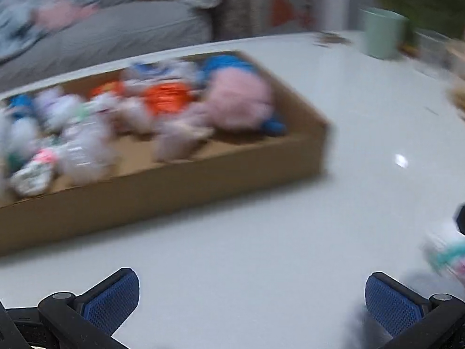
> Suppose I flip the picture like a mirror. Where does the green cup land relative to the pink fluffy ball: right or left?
Left
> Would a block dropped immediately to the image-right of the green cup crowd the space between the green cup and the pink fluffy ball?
No
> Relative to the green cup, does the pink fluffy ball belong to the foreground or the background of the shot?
The foreground
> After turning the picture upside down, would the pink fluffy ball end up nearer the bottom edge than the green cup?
No
